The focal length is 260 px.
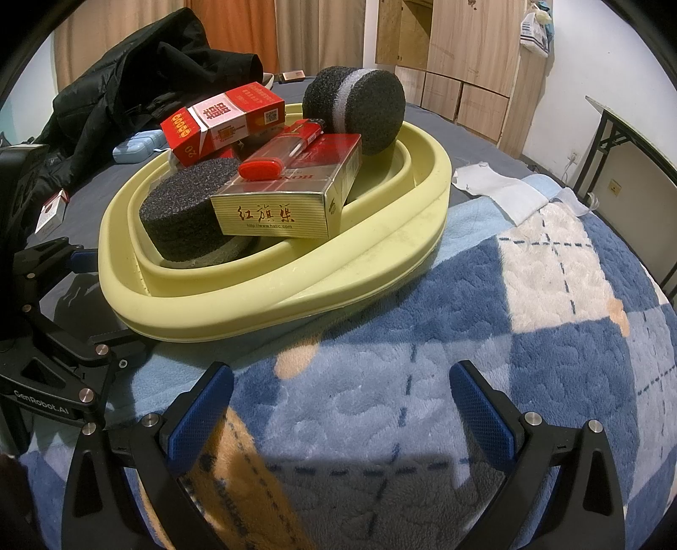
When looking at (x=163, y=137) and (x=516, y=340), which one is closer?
(x=516, y=340)

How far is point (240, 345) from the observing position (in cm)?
12.5

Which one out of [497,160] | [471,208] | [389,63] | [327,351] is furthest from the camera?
[389,63]

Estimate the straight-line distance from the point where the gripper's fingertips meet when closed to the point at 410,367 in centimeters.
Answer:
3.4

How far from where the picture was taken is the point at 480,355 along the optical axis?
12.7cm

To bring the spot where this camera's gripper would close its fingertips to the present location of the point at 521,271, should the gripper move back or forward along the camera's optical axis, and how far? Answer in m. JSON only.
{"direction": "forward", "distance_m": 0.038}

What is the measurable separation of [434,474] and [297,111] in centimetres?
33.1

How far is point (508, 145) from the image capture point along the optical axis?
124.5 cm

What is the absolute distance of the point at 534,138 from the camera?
1.269m

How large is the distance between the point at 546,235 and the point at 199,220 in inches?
11.32

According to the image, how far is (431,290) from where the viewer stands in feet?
0.502

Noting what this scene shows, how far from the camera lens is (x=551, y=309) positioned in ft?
0.472

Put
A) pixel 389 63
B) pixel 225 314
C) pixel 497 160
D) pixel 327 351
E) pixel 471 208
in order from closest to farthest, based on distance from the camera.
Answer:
pixel 225 314
pixel 327 351
pixel 471 208
pixel 497 160
pixel 389 63

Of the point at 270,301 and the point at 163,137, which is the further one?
the point at 163,137

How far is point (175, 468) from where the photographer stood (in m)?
0.056

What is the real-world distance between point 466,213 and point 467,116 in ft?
5.535

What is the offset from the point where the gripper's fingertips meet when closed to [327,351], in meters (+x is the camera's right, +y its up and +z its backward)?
(-0.007, 0.007, 0.003)

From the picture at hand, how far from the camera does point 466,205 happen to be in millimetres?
223

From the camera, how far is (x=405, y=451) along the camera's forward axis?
0.318ft

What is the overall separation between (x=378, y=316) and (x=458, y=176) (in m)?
0.217

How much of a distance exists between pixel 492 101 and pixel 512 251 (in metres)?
1.639

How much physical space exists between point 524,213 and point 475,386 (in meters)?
0.208

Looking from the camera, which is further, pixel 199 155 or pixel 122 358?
pixel 199 155

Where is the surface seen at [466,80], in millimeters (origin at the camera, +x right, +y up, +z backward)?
(821, 1359, -1171)

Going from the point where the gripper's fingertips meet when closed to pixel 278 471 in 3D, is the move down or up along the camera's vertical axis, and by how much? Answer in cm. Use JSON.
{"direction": "down", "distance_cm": 4.0}

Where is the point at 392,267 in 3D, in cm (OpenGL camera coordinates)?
(2.2, 1.0, -11.1)

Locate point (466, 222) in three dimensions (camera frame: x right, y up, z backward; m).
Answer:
(0.108, 0.058, -0.204)
